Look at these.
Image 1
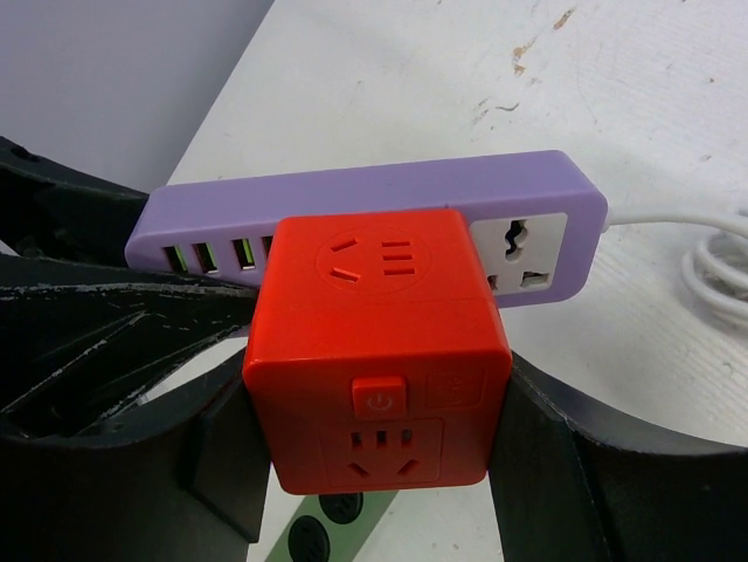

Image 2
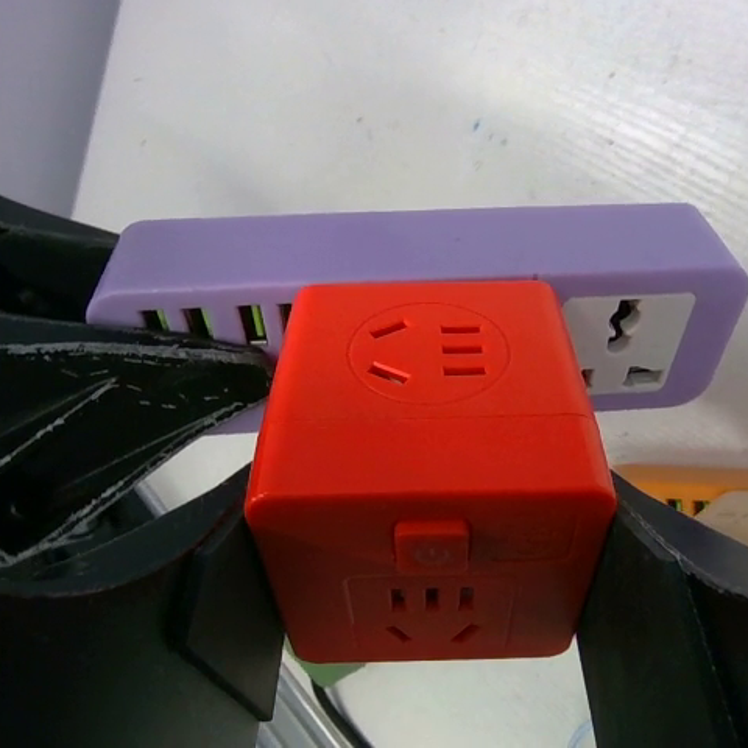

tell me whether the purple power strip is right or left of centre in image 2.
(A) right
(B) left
(B) left
